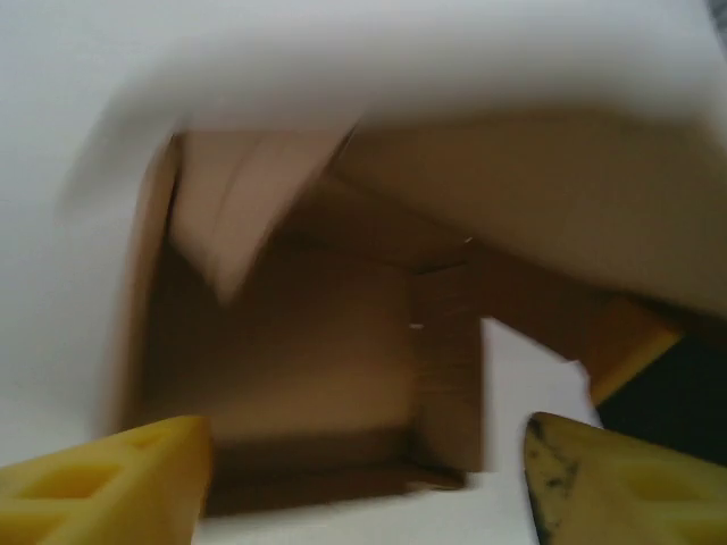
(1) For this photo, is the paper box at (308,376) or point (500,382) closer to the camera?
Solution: paper box at (308,376)
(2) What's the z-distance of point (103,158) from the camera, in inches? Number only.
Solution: 7.8
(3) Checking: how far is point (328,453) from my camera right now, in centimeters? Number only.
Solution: 20.3
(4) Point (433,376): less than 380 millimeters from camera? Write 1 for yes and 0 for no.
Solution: 1
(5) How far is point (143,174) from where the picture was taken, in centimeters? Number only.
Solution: 20.4
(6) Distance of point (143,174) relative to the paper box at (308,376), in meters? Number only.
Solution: 0.120
